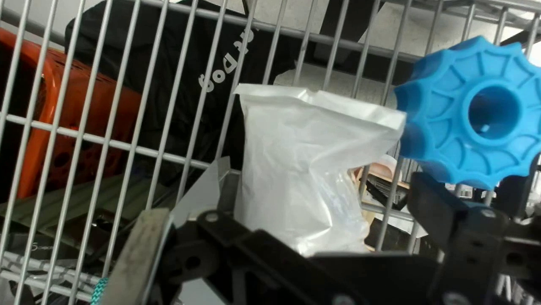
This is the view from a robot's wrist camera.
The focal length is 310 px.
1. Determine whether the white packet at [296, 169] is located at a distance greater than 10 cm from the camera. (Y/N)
Y.
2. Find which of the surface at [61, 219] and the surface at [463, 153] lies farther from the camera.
The surface at [61, 219].
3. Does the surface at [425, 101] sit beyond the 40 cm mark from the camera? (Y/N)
N.
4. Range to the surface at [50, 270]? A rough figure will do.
~23 cm.
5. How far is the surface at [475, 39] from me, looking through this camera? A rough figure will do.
~17 cm.
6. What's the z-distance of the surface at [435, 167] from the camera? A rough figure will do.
~17 cm.
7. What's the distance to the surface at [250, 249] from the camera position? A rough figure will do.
~9 cm.
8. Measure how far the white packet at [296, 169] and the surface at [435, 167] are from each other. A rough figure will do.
~8 cm.
